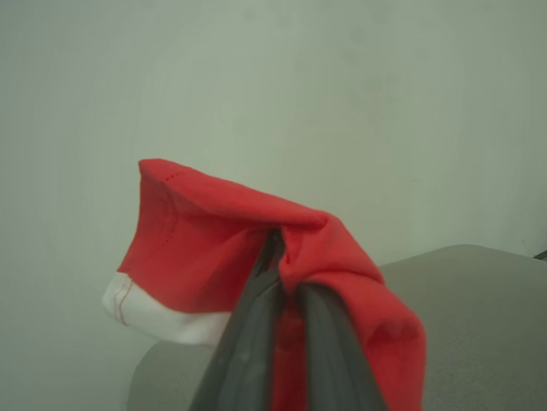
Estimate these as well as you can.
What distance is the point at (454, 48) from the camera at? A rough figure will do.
28 inches
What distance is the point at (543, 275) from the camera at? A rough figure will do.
23 inches
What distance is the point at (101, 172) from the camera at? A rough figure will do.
20 inches
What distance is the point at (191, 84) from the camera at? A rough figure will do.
21 inches
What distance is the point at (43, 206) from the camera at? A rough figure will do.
19 inches
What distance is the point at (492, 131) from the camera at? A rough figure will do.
33 inches
